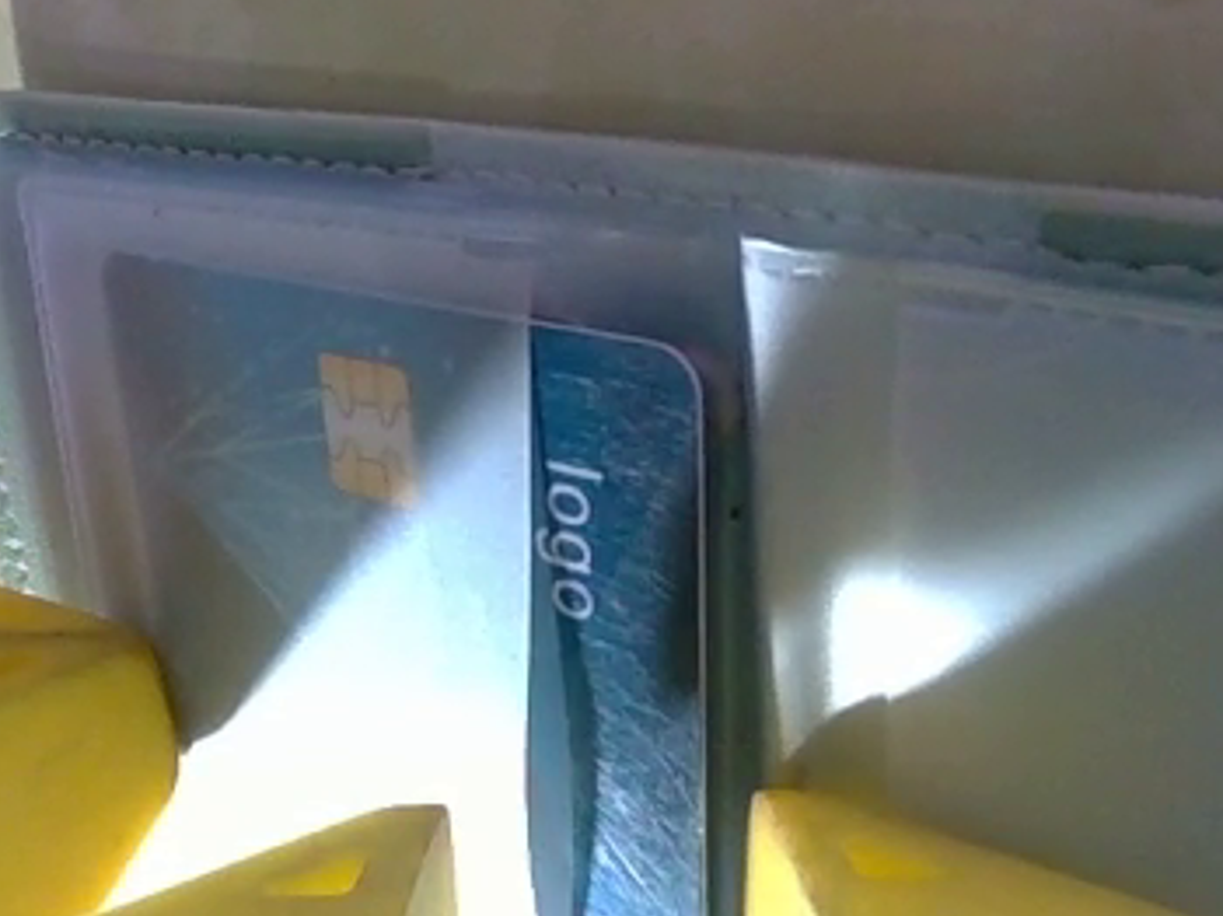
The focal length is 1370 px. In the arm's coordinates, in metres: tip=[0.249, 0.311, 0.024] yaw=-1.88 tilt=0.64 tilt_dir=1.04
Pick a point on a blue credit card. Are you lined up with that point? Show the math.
Blue credit card: pixel (616, 543)
Where the gripper would land if lowered straight down: (628, 845)
Error right in the picture ~ -0.001 m
Error up in the picture ~ 0.024 m
Picture right, in the arm's axes = (cos(yaw), sin(yaw)) = (cos(-1.88), sin(-1.88)) = (-0.304, -0.953)
Picture up, in the arm's axes = (-sin(yaw), cos(yaw)) = (0.953, -0.304)
Move = error right * picture right + error up * picture up = -0.001 * (-0.304, -0.953) + 0.024 * (0.953, -0.304) = (0.023, -0.006) m
New position = tip + move = (0.249, 0.311) + (0.023, -0.006) = (0.272, 0.305) m
Length of the move = sqrt(0.023**2 + (-0.006)**2) = 0.024 m
Lined up (within 0.02 m)? 0.024 >= 0.02, so no
